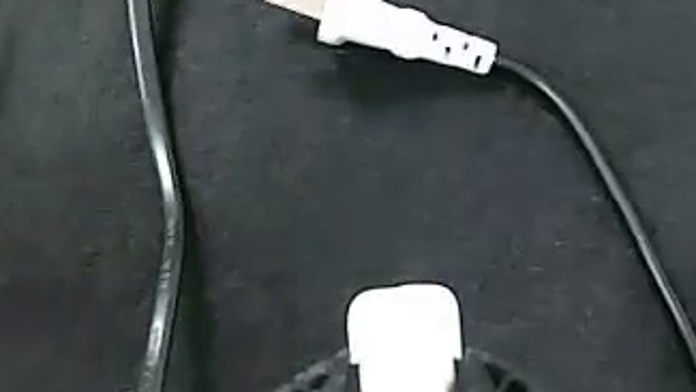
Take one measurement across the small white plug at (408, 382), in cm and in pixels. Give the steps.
Physical size ≈ 1.3 cm
Opposite edges: (361, 386), (455, 379)
Apparent size = √((455 - 361)² + (386 - 379)²) = 94 px
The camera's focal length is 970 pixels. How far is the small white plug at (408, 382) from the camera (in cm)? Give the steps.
Depth = focal length × physical size / apparent size = 970 × 1.3 / 94 = 13.4 cm
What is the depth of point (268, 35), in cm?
22.6
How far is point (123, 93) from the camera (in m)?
0.224
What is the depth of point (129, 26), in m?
0.228
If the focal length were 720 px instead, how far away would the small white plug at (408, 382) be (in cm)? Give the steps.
Depth = focal length × physical size / apparent size = 720 × 1.3 / 94 = 10.0 cm
